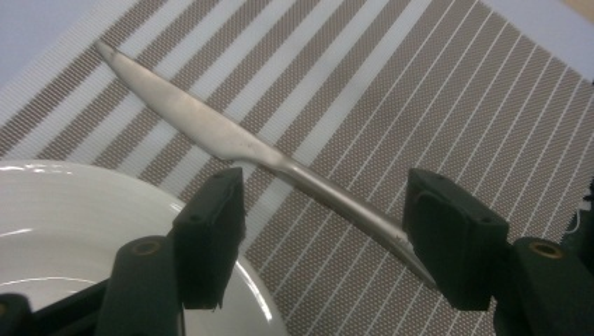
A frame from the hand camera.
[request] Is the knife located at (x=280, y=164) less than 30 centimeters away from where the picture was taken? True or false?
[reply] true
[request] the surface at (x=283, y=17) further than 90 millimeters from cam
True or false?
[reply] true
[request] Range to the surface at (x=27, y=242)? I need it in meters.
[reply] around 0.134 meters
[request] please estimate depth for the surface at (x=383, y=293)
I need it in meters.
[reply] around 0.172 meters
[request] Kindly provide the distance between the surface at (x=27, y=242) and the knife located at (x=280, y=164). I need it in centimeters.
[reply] around 12.3 centimeters
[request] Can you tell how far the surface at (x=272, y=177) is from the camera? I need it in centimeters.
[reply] around 17.5 centimeters
